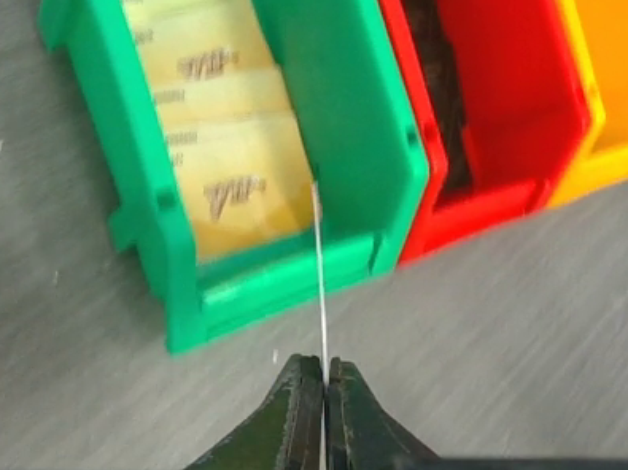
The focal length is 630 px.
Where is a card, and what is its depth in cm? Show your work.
Location: (242, 172)
Edge pixels: (229, 121), (262, 243)
Apparent size = √((262 − 229)² + (243 − 121)²) = 126 px
Real size ≈ 6.1 cm
Depth = focal length × real size ÷ apparent size = 630 × 6.1 ÷ 126 = 30.5 cm
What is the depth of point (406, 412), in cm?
35.0
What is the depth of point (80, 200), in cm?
27.0
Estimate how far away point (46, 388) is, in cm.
25.7
